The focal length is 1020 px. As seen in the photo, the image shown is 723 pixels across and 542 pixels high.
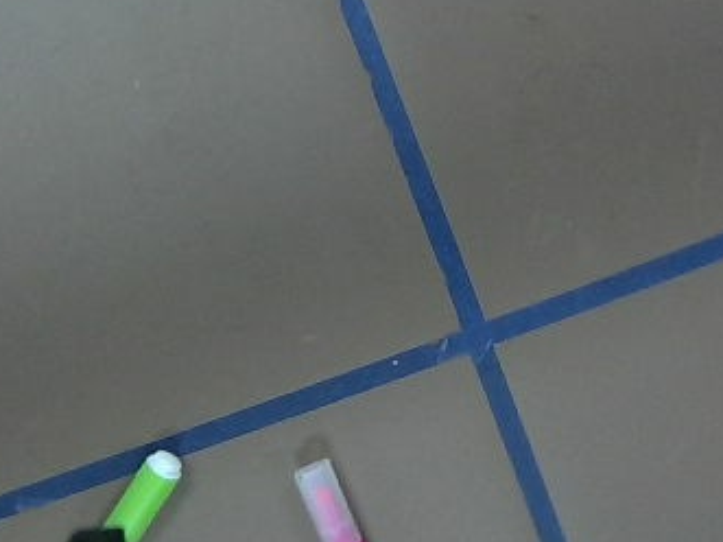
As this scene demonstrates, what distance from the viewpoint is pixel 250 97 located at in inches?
16.41

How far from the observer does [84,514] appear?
437 millimetres

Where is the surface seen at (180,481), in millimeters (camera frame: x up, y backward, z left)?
(-88, -434, 76)

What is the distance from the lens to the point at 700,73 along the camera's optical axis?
405mm

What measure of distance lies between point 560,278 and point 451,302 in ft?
0.149

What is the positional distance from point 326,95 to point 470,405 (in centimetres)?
14.1

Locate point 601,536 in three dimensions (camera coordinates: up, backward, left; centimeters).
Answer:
(-10.7, -42.4, -9.8)

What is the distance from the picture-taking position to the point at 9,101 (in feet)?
1.388

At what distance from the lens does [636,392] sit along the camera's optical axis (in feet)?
1.372

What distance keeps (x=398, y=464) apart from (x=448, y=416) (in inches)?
1.13

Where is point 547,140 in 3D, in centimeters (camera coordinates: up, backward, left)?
(5.3, -41.1, -7.6)

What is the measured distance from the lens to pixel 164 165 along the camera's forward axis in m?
0.422

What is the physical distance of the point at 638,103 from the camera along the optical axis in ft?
1.338

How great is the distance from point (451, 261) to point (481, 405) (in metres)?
0.060

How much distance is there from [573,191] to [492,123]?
0.043 m

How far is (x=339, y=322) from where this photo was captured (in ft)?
1.389

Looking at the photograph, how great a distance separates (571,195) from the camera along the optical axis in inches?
16.25

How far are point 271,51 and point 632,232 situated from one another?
0.165 metres
